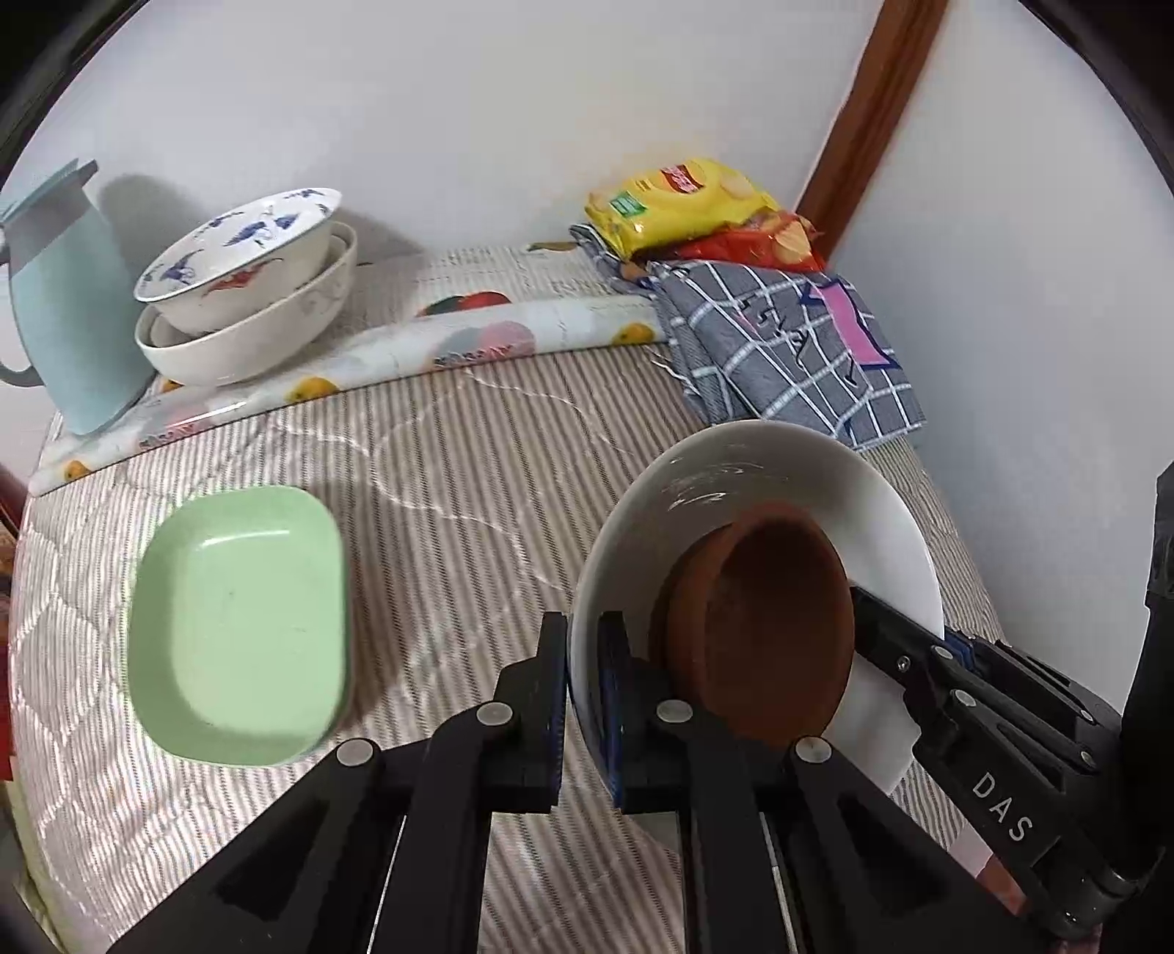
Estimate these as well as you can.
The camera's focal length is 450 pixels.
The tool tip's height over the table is 106 mm.
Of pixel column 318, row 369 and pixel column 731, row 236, pixel column 318, row 369 is lower.
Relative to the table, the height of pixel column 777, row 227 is 104 mm.
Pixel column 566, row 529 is 0 mm above the table.
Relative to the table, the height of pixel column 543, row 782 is 155 mm.
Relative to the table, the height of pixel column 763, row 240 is 87 mm.
